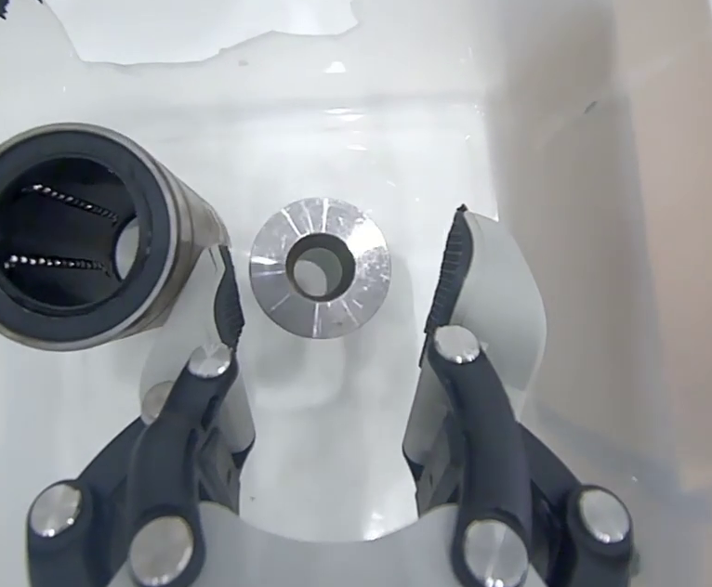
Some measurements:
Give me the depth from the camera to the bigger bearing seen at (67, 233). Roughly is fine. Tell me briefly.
12cm.
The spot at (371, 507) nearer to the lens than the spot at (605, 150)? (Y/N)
N.
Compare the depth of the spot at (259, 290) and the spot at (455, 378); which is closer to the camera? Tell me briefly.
Should be the spot at (455, 378).
